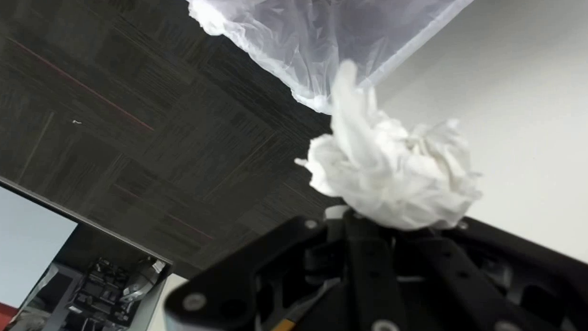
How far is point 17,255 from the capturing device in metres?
1.77

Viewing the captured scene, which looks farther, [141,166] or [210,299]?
[141,166]

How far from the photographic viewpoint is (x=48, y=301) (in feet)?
7.93

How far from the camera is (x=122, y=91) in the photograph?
151.3cm

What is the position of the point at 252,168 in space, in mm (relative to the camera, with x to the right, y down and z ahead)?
(-210, 17, 1753)

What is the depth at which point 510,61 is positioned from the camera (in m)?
0.66

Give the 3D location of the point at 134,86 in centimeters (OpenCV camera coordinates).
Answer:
(-67.6, -33.4, 149.1)

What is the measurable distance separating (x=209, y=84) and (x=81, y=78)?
543 millimetres

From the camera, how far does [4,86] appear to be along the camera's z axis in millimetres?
1540

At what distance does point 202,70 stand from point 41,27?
2.021ft

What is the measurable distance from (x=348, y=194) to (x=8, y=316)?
2228 millimetres

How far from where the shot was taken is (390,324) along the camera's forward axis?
7.1 centimetres

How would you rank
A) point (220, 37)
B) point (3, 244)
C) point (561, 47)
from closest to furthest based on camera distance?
point (561, 47) < point (220, 37) < point (3, 244)

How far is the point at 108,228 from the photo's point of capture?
7.100 feet

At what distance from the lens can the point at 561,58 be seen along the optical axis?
1.892 ft

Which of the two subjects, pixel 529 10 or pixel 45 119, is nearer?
pixel 529 10

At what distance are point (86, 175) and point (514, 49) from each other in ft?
6.47

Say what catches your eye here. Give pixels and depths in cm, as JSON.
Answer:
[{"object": "bin", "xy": [298, 48], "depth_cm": 60.1}]
